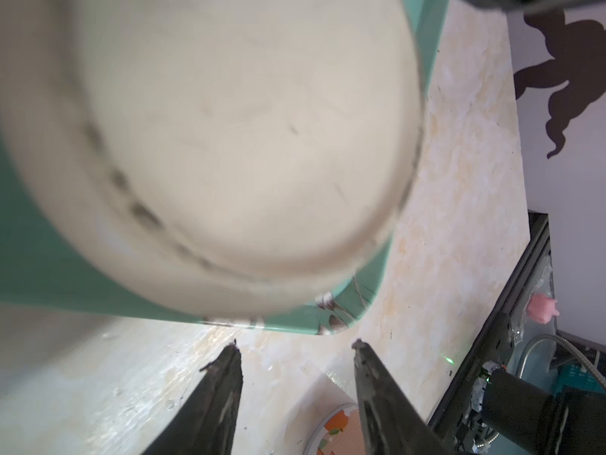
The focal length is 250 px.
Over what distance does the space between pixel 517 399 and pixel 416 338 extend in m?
0.15

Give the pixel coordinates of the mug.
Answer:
(241, 157)

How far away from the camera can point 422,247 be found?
0.25 meters

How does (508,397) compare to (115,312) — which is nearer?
(115,312)

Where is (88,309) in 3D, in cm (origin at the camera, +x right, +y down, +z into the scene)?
(-7.9, 2.8, 9.2)

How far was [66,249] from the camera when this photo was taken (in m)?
0.10

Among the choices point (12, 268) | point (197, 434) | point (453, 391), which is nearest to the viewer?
point (197, 434)

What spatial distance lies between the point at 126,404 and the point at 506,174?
0.45m

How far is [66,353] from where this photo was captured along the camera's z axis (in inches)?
4.10

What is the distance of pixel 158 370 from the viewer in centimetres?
12.5

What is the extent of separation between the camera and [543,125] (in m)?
0.40

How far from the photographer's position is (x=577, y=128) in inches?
14.86

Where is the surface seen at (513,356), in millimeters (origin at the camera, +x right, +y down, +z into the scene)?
(319, 182, 403)

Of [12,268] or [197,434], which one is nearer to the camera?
[197,434]

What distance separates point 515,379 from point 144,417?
14.97 inches

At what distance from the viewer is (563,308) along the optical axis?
0.53 m

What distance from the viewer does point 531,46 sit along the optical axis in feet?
1.19

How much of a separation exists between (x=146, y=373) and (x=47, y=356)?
3.9cm
